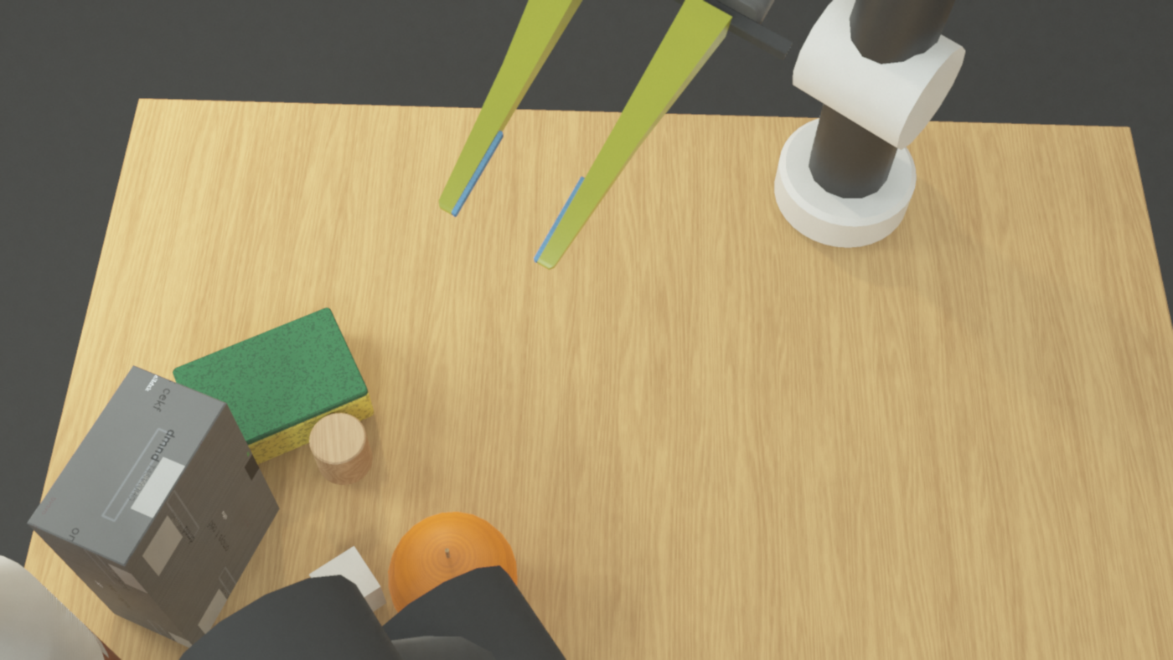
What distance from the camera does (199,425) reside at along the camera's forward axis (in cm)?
72.7

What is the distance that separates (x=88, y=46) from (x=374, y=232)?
115.0 centimetres

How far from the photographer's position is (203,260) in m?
0.96

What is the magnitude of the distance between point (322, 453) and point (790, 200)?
0.37m

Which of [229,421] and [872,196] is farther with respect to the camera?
[872,196]

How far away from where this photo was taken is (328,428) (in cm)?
85.8

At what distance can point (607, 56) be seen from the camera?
1922 mm

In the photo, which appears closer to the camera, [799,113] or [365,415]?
[365,415]

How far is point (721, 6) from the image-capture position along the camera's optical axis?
0.55 m

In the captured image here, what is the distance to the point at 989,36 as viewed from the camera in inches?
76.66

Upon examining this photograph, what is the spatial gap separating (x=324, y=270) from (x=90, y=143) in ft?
3.38

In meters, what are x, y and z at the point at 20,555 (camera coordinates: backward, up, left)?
(-1.549, -0.259, 0.650)

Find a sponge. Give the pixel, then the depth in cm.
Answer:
(282, 382), 87.2 cm

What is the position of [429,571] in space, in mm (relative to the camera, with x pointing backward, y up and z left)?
(-776, -139, 90)

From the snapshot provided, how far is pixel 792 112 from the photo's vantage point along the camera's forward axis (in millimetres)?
1875

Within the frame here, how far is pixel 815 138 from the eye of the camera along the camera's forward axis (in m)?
0.93

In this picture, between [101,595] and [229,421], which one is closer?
[229,421]

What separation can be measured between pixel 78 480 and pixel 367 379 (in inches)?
9.48
